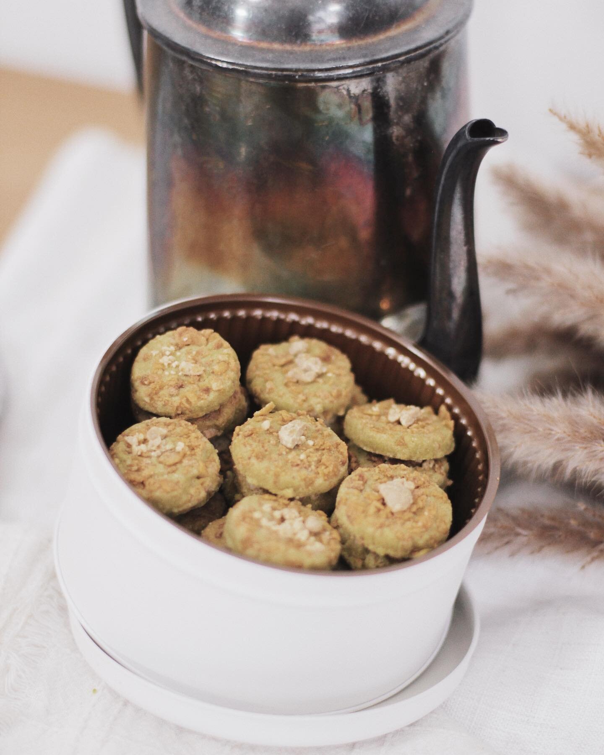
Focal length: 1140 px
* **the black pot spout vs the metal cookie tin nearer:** the metal cookie tin
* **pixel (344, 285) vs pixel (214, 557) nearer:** pixel (214, 557)
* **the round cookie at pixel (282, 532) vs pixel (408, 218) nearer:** the round cookie at pixel (282, 532)
